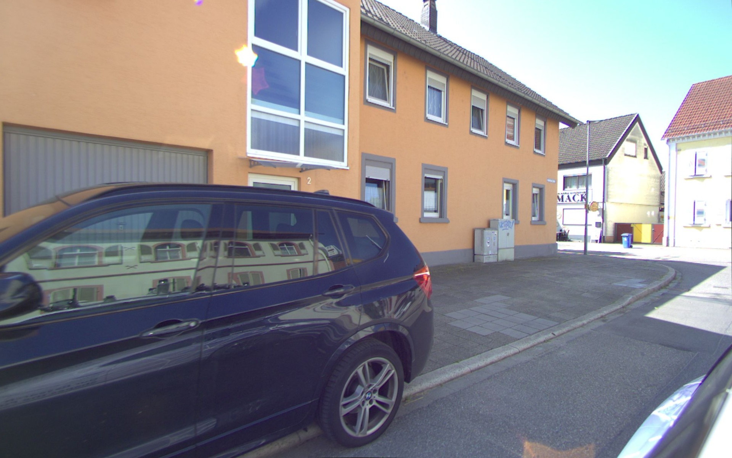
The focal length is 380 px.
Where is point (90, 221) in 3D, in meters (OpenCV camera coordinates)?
(-1.24, -0.01, 1.74)

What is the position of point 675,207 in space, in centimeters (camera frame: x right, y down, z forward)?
(2145, -110, 2579)

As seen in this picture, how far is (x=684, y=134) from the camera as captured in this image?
25140mm

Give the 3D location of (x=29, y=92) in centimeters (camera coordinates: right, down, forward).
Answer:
(-387, -149, 442)

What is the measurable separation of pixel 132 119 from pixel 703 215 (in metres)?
31.8

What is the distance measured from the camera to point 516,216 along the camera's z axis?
48.3 ft

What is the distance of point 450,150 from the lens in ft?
38.3

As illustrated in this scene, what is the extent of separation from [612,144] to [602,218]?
579 cm

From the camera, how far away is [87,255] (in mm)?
2854

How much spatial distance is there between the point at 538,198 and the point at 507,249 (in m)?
4.60

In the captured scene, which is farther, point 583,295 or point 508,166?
point 508,166

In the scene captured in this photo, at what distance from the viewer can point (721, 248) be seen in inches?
884

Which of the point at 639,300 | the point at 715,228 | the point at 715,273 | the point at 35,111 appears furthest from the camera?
the point at 715,228

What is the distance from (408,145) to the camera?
10398 millimetres

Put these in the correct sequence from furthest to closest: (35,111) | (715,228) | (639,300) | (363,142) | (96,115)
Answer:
(715,228), (363,142), (639,300), (96,115), (35,111)

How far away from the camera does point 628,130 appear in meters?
30.7

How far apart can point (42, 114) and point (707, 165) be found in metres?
32.8

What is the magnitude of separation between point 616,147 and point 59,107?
34.8 metres

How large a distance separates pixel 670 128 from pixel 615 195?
18.8 feet

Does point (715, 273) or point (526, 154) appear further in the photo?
point (526, 154)

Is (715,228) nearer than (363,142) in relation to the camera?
No

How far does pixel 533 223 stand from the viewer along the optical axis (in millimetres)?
15534

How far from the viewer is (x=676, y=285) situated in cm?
949
